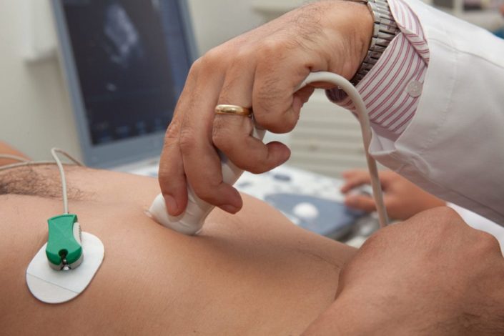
The green electrode clip at (64, 242) has a depth from the camera of 0.469m.
In this image, the depth of the gold wedding ring at (233, 110) is roughly 0.485m.
In this image, the depth of the spot at pixel (192, 242) is roughly 0.528m.
Measured from the camera, the spot at pixel (472, 247) is 0.491m away.
The spot at pixel (375, 272) has a depth from the camera of 0.471m.
Measured from the camera, the spot at pixel (398, 252) is 0.482m away.
